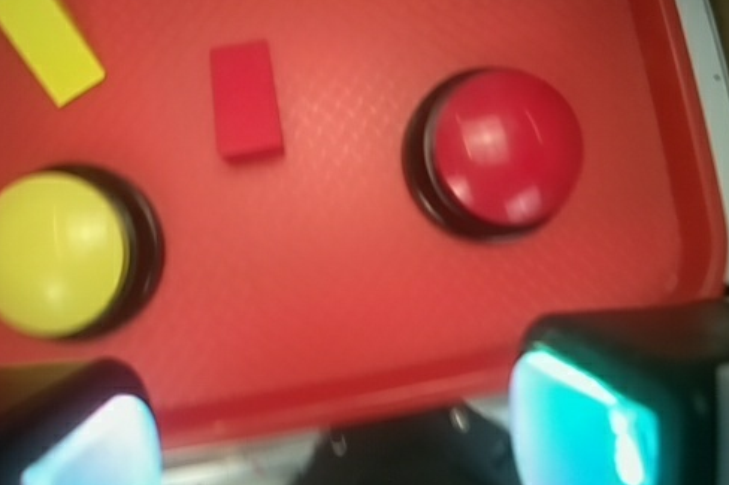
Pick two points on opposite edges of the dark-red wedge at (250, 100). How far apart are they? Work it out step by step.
True span ≈ 2.9 cm
Endpoints: (214, 106), (276, 97)
Apparent span = √((276 - 214)² + (106 - 97)²) = 63 px
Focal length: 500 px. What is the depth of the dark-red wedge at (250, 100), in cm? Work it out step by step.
Depth = focal length · true span / apparent span = 500 · 2.9 / 63 = 23.0 cm
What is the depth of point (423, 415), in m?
0.240
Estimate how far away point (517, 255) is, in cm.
25.5
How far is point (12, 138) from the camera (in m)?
0.246
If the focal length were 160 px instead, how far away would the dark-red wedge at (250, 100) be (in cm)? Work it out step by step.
Depth = focal length · true span / apparent span = 160 · 2.9 / 63 = 7.4 cm
